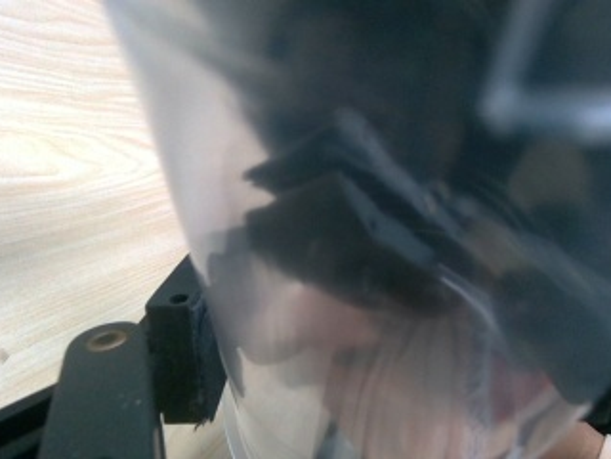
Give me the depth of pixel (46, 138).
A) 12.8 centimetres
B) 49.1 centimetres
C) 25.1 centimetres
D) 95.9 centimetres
C
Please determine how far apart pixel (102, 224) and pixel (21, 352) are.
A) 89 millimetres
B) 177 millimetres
A
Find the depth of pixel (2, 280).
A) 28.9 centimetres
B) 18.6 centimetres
B
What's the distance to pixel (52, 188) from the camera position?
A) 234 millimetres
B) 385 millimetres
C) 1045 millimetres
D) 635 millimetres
A
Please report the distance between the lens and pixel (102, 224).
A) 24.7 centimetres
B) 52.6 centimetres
A
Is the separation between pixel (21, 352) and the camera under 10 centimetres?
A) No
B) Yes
A
